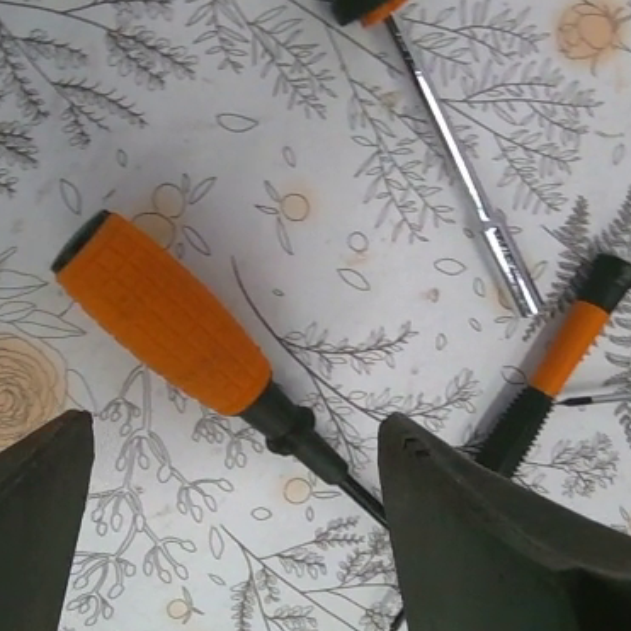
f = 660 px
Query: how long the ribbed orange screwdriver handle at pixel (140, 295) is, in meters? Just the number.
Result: 0.063
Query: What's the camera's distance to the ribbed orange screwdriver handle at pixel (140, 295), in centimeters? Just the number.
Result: 16.6
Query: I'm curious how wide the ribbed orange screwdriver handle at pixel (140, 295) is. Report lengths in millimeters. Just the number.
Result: 25
